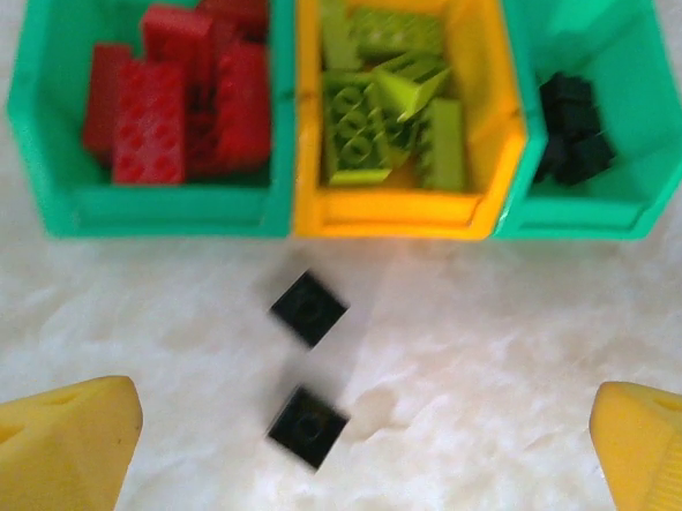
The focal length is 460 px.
Going 11 cm along the direction the fingers point: short of the yellow bin at x=485, y=96 still?
(a) Yes
(b) No
(a)
Looking through the gripper camera, what's the vertical distance between the gripper's aim line and the yellow bin at x=485, y=96?
(a) up: 3.0 cm
(b) down: 3.0 cm
(a)
In which lateral direction, left or right, does the yellow bin at x=485, y=96 sit relative to the gripper?
(a) left
(b) right
(b)
